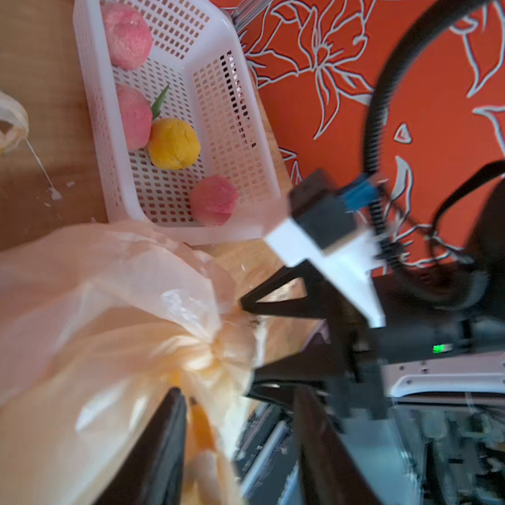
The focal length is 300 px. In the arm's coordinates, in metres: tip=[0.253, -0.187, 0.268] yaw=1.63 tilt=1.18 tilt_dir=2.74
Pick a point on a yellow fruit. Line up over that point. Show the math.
Yellow fruit: pixel (173, 143)
Spot straight below the gripper: (11, 407)
Offset right in the picture ≈ 0.075 m
Offset up in the picture ≈ 0.274 m
Picture right, in the arm's axes = (cos(yaw), sin(yaw)) = (cos(1.63), sin(1.63)) = (-0.059, 0.998)
Picture up, in the arm's axes = (-sin(yaw), cos(yaw)) = (-0.998, -0.059)
Move = offset right * picture right + offset up * picture up = 0.075 * (-0.059, 0.998) + 0.274 * (-0.998, -0.059) = (-0.278, 0.059) m
Goal = tip + move = (0.253, -0.187) + (-0.278, 0.059) = (-0.025, -0.128) m
Length of the move = sqrt((-0.278)^2 + 0.059^2) = 0.284 m
Lined up to begin with (within 0.02 m)? 0.284 >= 0.02, so no
